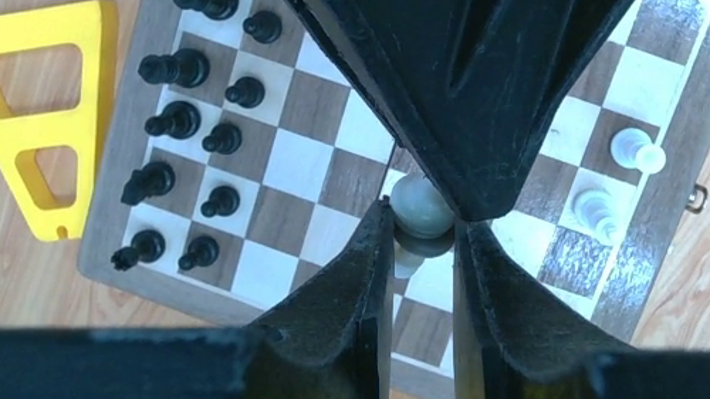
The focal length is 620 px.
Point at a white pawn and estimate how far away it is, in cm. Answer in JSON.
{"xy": [595, 209], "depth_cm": 28.9}
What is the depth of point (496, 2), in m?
0.095
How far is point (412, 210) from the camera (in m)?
0.136
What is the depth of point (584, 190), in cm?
29.8
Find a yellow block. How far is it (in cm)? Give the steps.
Pixel: (77, 24)
Opposite edges: (23, 13), (59, 237)
Size in pixels = sqrt((59 - 23)^2 + (237 - 13)^2) = 227 px
Actual size: about 12.2 cm
Distance from the camera = focal length * actual size / size in pixels = 620 * 12.2 / 227 = 33.3 cm
